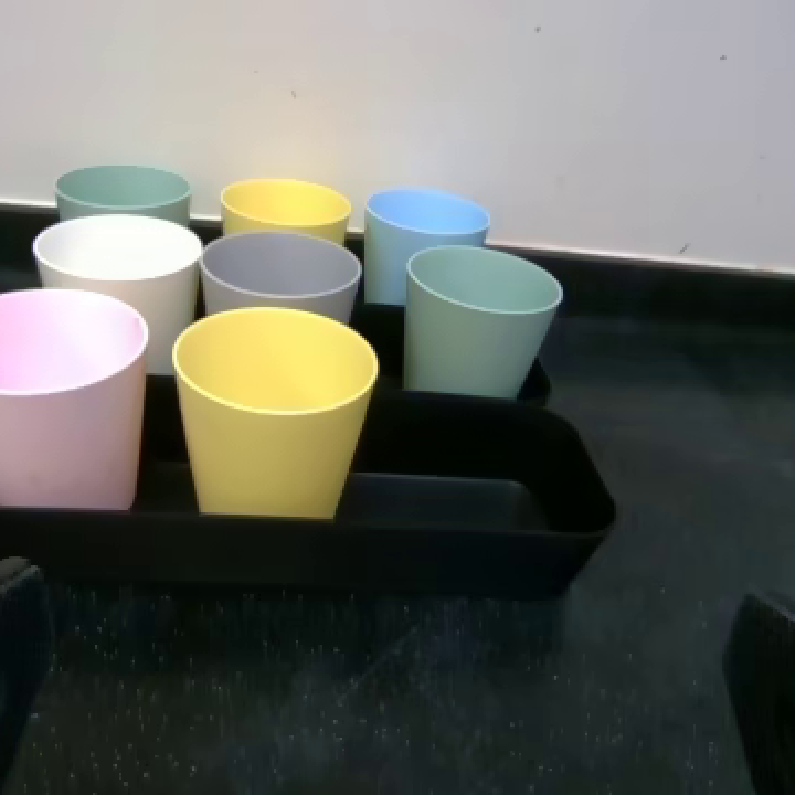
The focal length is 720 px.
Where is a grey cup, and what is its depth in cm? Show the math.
Location: (266, 268)
Endpoints: (201, 269), (359, 280)
Size in the image = √((359 − 201)² + (280 − 269)²) = 158 px
Actual size ≈ 7.6 cm
Distance from the camera = focal length × actual size / size in the image = 720 × 7.6 / 158 = 34.6 cm
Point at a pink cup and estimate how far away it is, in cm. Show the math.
Location: (36, 354)
Endpoints: (31, 506), (37, 290)
Size in the image = √((37 − 31)² + (506 − 290)²) = 216 px
Actual size ≈ 8.4 cm
Distance from the camera = focal length × actual size / size in the image = 720 × 8.4 / 216 = 28.0 cm
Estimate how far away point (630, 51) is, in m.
0.43
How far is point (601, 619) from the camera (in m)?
0.29
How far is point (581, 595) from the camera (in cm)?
29.9
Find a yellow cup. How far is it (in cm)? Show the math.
Location: (274, 365)
Endpoints: (268, 513), (277, 308)
Size in the image = √((277 − 268)² + (513 − 308)²) = 205 px
Actual size ≈ 8.1 cm
Distance from the camera = focal length × actual size / size in the image = 720 × 8.1 / 205 = 28.4 cm
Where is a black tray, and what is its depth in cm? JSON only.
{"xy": [458, 451], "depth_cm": 34.5}
